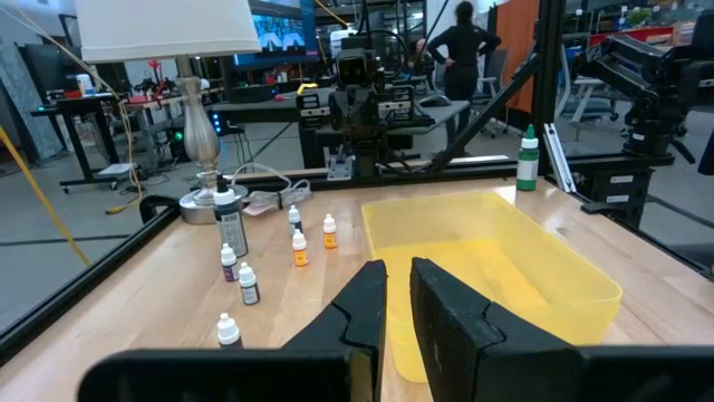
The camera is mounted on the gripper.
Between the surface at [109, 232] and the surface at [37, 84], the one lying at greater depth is the surface at [37, 84].
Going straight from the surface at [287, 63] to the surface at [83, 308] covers 118.3 cm.
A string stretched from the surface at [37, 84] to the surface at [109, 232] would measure 216.5 cm.
